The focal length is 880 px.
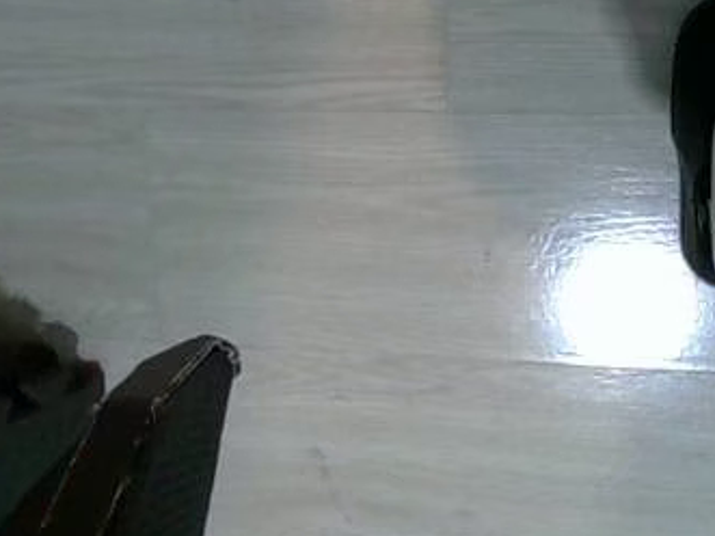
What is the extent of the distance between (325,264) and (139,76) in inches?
7.23

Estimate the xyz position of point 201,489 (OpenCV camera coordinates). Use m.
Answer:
(-0.017, 0.025, 0.103)

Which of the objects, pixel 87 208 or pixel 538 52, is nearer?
pixel 538 52

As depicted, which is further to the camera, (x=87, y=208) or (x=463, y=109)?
(x=87, y=208)

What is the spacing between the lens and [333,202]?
1.993ft

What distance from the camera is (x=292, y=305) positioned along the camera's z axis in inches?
24.96

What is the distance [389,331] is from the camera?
0.621m

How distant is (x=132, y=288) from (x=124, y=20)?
192 millimetres

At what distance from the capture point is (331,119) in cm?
59.3

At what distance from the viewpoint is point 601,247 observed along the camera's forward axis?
1.875ft

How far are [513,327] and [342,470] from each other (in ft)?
0.546

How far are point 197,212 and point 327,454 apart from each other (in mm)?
198

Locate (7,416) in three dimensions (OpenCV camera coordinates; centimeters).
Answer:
(-23.0, 9.7, 60.9)

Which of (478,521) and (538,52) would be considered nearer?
(538,52)

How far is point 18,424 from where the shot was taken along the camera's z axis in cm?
60.7

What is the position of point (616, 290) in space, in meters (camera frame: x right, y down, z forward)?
(0.172, 0.015, 0.576)

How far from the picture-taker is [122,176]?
0.643 metres

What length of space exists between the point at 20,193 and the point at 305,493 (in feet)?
1.000

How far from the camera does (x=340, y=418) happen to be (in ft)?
2.116

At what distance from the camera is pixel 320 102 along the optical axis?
592 millimetres

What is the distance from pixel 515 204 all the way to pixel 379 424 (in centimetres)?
18.7
